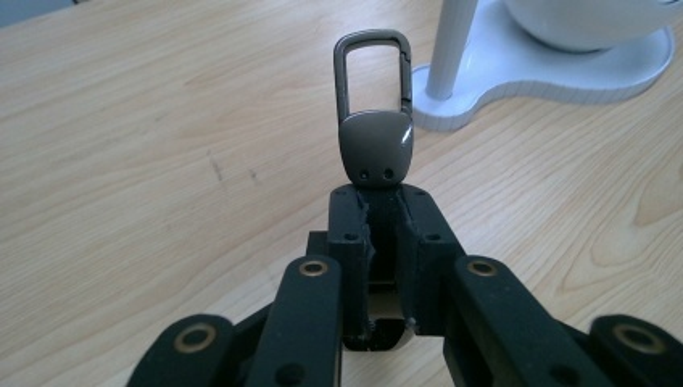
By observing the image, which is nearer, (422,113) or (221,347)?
(221,347)

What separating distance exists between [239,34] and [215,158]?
0.14m

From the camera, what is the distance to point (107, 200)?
0.766 feet

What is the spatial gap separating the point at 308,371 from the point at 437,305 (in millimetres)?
42

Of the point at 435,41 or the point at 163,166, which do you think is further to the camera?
the point at 163,166

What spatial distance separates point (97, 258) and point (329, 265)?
20.3 cm

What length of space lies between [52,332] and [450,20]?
0.29 metres

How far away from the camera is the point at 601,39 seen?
0.801 feet

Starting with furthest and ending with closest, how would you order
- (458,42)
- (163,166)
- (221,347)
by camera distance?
(163,166) > (458,42) > (221,347)

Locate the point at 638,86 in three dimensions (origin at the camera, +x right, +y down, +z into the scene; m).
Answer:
(0.227, -0.081, 0.262)

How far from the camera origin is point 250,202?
231 millimetres

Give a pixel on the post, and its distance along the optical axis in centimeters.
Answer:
[450, 49], 22.3 centimeters

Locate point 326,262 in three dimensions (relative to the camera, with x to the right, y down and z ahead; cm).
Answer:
(-0.3, 1.5, 7.5)

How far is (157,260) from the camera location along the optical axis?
21.1cm

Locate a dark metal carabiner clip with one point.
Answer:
[374, 97]

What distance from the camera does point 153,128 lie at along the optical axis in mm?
266

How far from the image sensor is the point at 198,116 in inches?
10.66

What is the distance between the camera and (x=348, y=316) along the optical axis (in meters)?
0.08

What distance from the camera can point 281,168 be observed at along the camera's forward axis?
0.24m
